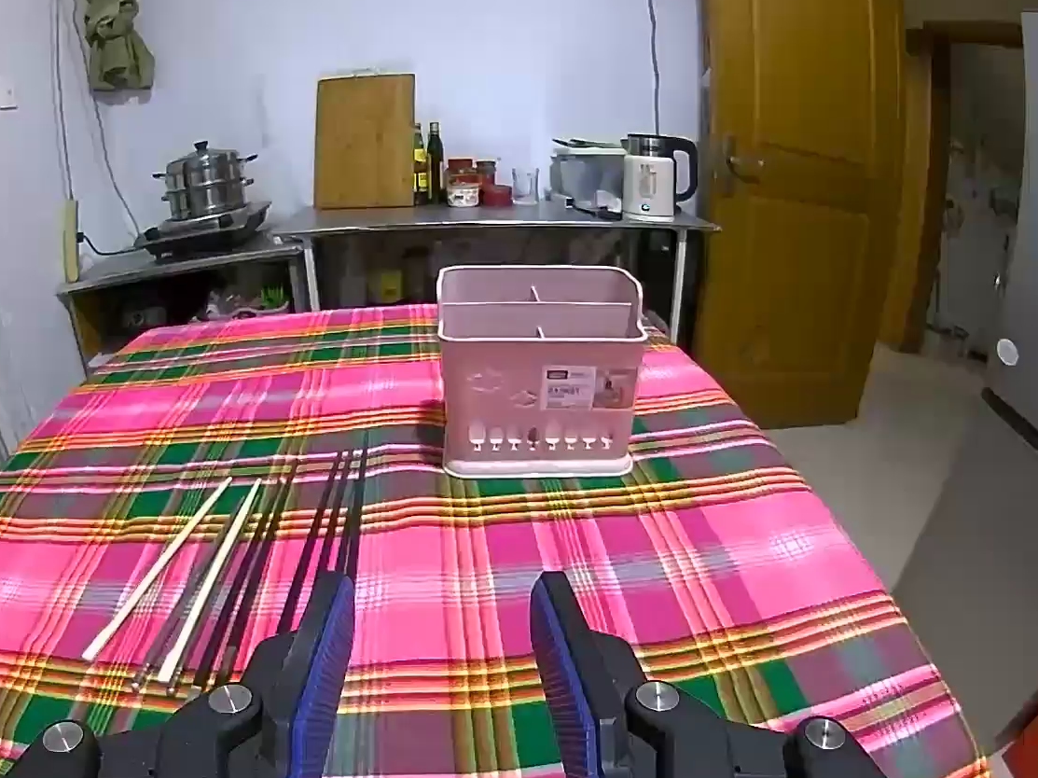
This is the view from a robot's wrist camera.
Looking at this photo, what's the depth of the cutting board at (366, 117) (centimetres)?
158.1
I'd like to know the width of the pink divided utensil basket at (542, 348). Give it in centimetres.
14.1
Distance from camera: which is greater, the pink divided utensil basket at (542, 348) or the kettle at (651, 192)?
kettle
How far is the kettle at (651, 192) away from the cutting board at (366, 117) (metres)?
0.903
